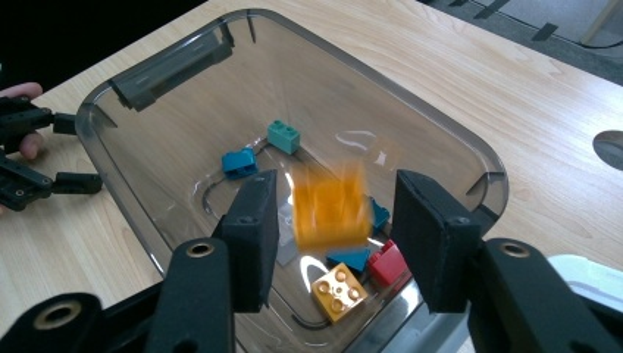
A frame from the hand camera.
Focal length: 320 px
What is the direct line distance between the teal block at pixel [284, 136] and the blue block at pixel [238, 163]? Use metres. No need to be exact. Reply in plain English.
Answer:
The teal block at pixel [284, 136] and the blue block at pixel [238, 163] are 0.05 m apart.
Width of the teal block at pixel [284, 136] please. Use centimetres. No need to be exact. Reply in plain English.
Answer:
The width across the teal block at pixel [284, 136] works out to 3 cm.
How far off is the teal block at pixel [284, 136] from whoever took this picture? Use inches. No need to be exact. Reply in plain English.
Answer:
The depth of the teal block at pixel [284, 136] is 12 in.
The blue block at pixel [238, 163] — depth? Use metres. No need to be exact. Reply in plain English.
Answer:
The depth of the blue block at pixel [238, 163] is 0.31 m.
